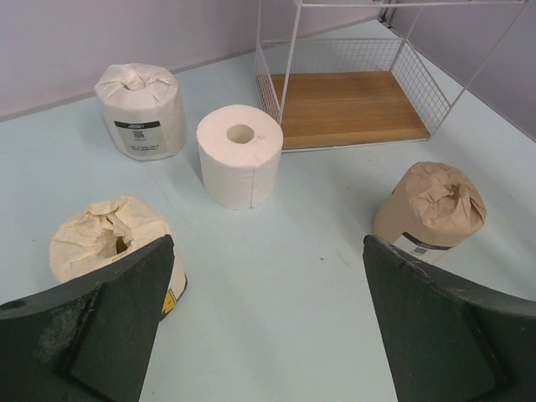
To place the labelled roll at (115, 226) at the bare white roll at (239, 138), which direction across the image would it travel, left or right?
right

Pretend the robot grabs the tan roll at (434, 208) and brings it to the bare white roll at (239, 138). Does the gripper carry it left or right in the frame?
left

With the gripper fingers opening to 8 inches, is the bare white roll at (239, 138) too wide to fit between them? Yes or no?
no

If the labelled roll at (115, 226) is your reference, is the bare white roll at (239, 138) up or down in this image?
up

